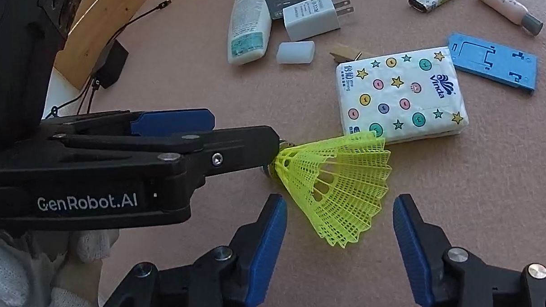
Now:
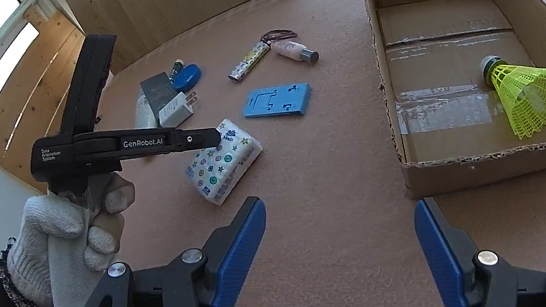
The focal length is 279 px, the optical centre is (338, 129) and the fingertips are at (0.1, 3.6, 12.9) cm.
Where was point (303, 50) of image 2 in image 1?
[528, 14]
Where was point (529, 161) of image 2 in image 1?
out of view
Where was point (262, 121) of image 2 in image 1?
[472, 80]
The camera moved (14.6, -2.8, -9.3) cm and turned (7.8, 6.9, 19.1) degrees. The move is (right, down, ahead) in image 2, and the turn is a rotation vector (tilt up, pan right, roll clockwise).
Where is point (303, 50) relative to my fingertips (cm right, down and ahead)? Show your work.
Same point in image 1: (528, 14)
Lens distortion: too large to triangulate
Depth by eye ~ 31.3 cm
Right of the camera ~ -4.1 cm
Down from the camera ~ -9.2 cm
Offset = (right, down, depth) - fingertips = (-4.1, -9.2, 31.3) - (0.1, 3.6, 12.9) = (-4.2, -12.8, 18.4) cm
Would the fingertips close on that exact spot? no
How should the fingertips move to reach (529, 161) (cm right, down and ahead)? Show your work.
Same point in image 1: out of view, so can't triangulate
Depth by eye ~ 14.7 cm
Right of the camera ~ 12.1 cm
Down from the camera ~ 2.0 cm
Offset = (right, down, depth) - fingertips = (12.1, 2.0, 14.7) - (0.1, 3.6, 12.9) = (12.0, -1.6, 1.8) cm
Would the fingertips close on that exact spot? no
